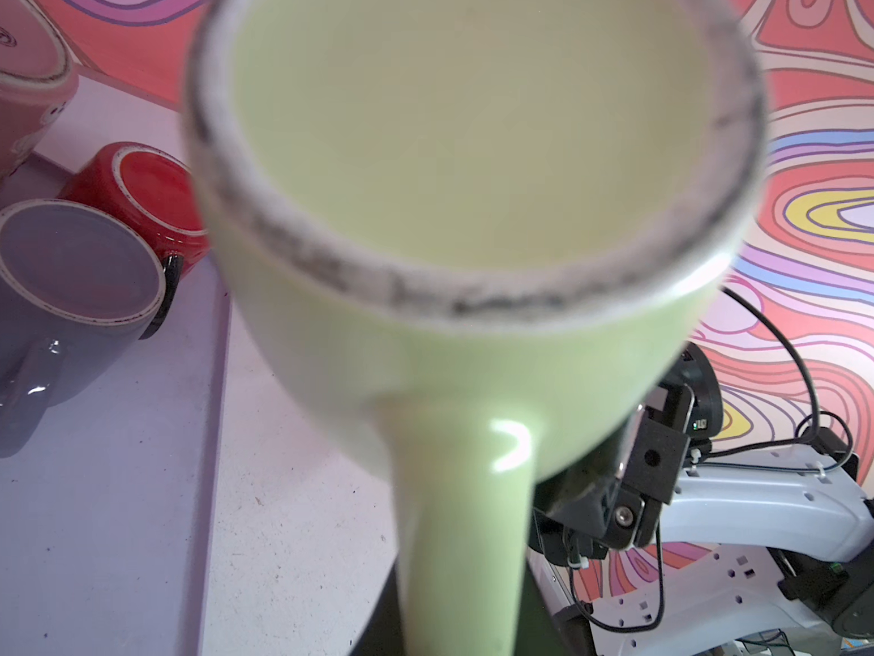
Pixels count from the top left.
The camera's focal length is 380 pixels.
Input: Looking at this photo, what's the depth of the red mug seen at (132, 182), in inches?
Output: 9.8 in
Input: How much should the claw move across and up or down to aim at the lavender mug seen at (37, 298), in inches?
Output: left: 7.7 in / up: 0.5 in
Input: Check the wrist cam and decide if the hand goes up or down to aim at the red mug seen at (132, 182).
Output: up
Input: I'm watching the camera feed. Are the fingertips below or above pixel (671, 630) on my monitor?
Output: above
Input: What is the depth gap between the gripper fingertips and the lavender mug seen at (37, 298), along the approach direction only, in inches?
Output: 4.0 in
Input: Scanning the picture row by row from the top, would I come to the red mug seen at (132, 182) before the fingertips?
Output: yes
